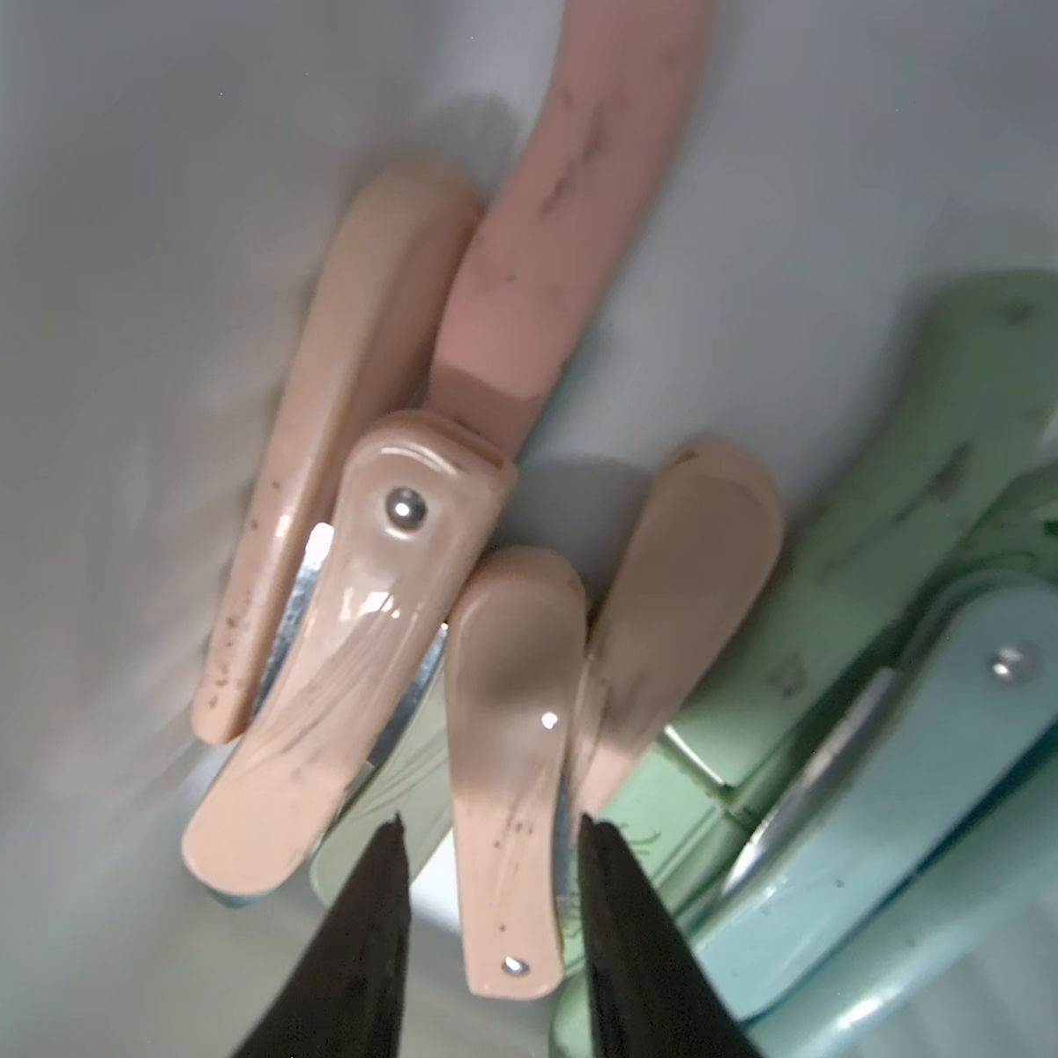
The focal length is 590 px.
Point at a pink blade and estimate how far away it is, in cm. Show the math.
Position in the image: (562, 228)
Edges: (504, 184), (637, 237)
Size in the image = sqrt((637 - 504)^2 + (237 - 184)^2) = 143 px
Physical size: about 1.8 cm
Distance from the camera = focal length * physical size / size in the image = 590 * 1.8 / 143 = 7.4 cm
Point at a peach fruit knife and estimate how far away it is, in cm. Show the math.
Position in the image: (510, 759)
Edges: (448, 767), (566, 777)
Size in the image = sqrt((566 - 448)^2 + (777 - 767)^2) = 118 px
Physical size: about 2.0 cm
Distance from the camera = focal length * physical size / size in the image = 590 * 2.0 / 118 = 10.0 cm
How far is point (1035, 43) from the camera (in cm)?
7.3
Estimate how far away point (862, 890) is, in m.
0.101
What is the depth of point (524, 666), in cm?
9.3
